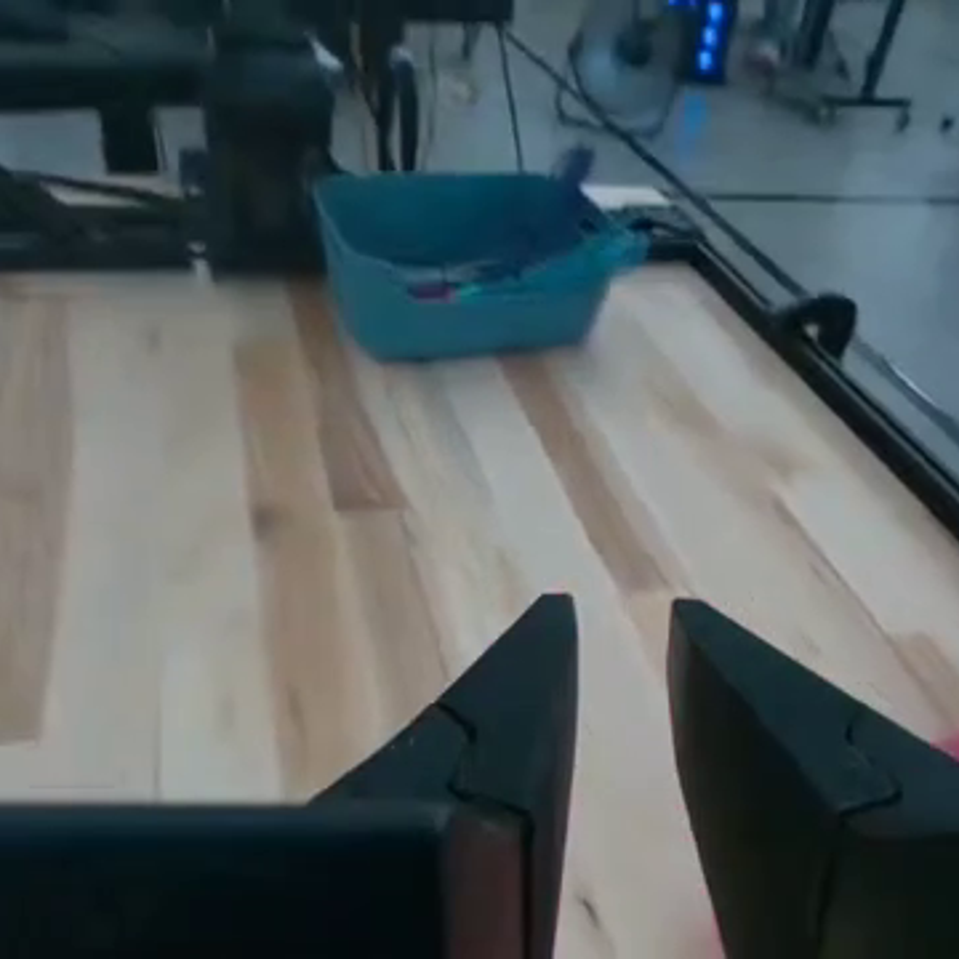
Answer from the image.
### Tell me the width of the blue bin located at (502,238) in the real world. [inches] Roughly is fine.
I'd estimate 8 in.

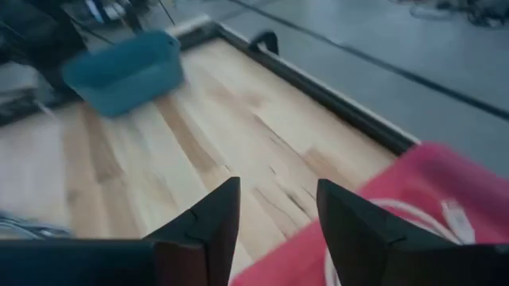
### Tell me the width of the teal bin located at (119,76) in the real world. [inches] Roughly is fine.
I'd estimate 7 in.

